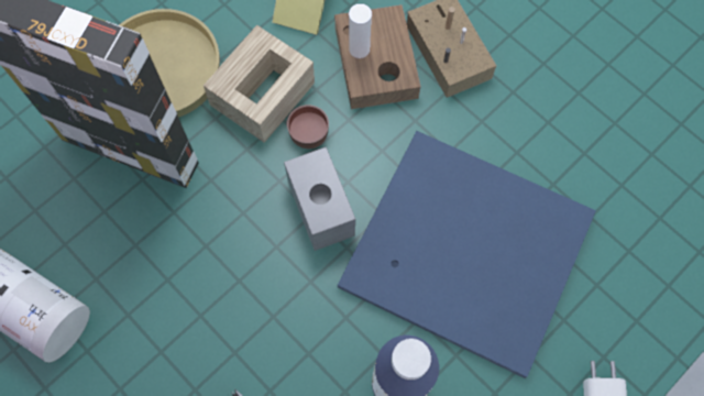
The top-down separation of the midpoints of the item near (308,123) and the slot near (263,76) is 6 cm.
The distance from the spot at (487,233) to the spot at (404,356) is 23 cm.
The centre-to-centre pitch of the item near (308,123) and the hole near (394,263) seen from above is 18 cm.
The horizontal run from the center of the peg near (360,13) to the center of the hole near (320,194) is 18 cm.
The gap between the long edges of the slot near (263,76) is 3 cm.
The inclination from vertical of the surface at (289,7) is 45 degrees.
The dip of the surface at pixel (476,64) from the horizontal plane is 0 degrees.
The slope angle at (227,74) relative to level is 0 degrees.
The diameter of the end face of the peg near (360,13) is 2 cm.
